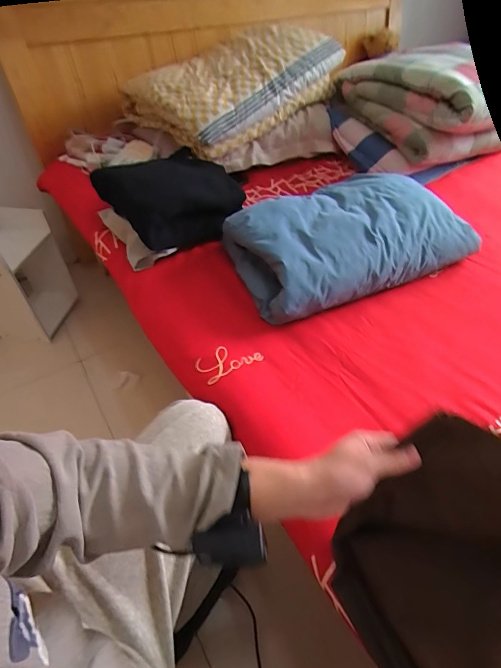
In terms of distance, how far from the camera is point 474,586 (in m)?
0.423

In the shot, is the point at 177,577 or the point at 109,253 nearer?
the point at 177,577

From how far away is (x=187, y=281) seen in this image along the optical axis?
0.931m

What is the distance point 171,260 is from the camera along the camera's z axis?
0.927 m

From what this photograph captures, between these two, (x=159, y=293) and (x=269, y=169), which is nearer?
(x=159, y=293)

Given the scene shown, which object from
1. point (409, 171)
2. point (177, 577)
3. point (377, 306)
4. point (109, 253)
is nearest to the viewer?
point (177, 577)

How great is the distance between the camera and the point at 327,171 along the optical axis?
1475 mm

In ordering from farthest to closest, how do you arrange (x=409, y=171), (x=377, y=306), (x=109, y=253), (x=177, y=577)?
(x=409, y=171) → (x=109, y=253) → (x=377, y=306) → (x=177, y=577)

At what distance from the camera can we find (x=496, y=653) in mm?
384

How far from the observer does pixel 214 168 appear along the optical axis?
1100mm

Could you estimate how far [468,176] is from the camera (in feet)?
4.551

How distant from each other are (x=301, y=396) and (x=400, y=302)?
0.351m

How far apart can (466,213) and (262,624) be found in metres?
1.261

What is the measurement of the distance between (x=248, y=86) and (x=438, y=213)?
85.4 cm

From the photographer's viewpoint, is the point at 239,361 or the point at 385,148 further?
the point at 385,148

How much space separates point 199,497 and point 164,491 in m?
0.036

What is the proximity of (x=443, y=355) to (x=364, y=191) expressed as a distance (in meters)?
0.521

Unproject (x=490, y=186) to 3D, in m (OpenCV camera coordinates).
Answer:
(0.854, -0.526, 1.328)

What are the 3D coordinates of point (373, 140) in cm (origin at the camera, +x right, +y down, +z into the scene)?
(46.4, -73.1, 141.1)

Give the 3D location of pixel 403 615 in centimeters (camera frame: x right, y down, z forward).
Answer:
(16.9, 31.0, 41.0)

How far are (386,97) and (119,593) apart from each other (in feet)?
5.336

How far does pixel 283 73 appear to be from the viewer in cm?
142.5

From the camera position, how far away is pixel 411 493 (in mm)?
427
